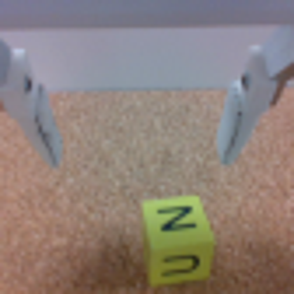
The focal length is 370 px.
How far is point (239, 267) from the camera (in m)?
0.22
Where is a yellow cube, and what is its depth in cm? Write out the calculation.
Location: (180, 239)
Edge pixels: (145, 241), (211, 241)
Size in pixels = 211 - 145 = 66 px
True size ≈ 3.4 cm
Distance = focal length * true size / size in pixels = 370 * 3.4 / 66 = 19.1 cm
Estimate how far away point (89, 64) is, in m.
0.37
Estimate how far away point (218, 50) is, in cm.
37.4
